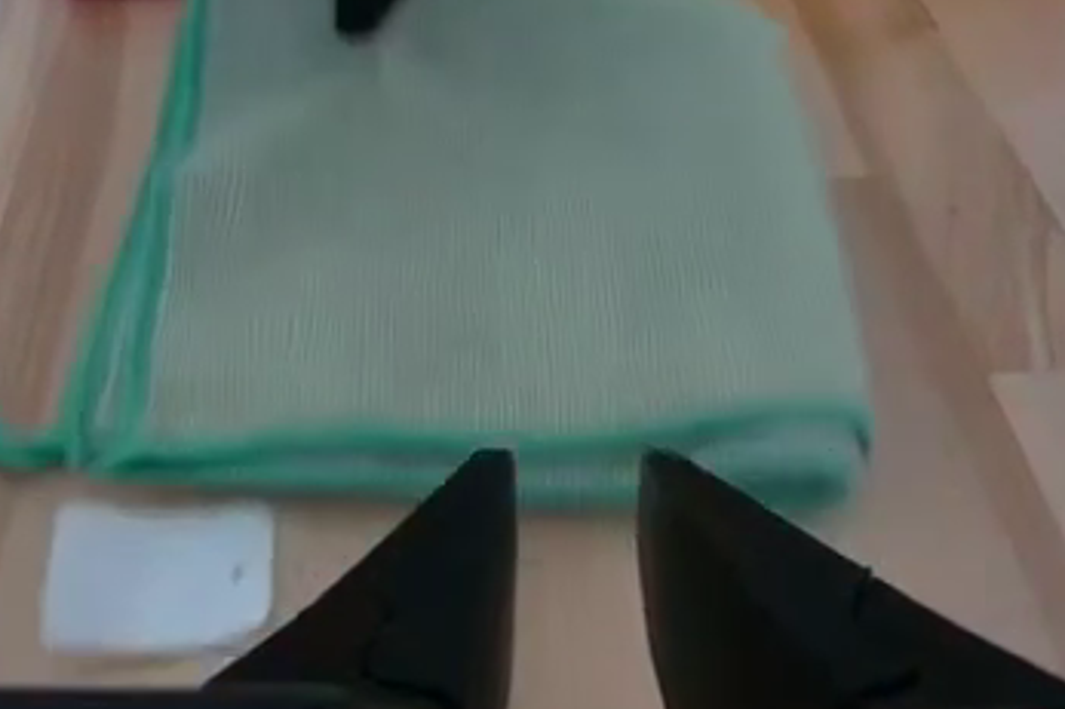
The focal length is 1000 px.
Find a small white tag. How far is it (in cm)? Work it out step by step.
Location: (158, 581)
Edges: (47, 578), (271, 578)
Size in the image = 271 - 47 = 224 px
Physical size ~ 5.1 cm
Depth = focal length * physical size / size in the image = 1000 * 5.1 / 224 = 22.8 cm
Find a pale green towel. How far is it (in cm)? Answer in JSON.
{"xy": [483, 231], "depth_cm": 27.3}
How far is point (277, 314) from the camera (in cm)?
25.5
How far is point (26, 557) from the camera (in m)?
0.226
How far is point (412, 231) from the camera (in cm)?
27.1
